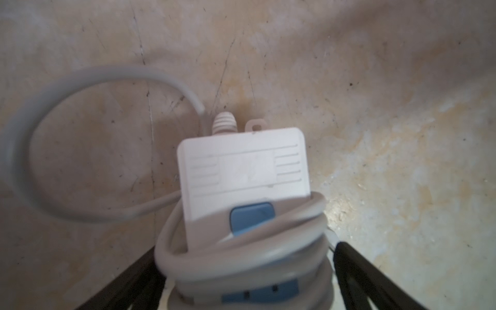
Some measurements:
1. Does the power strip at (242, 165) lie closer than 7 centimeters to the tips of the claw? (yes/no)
yes
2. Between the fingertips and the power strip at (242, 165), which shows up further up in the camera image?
the power strip at (242, 165)
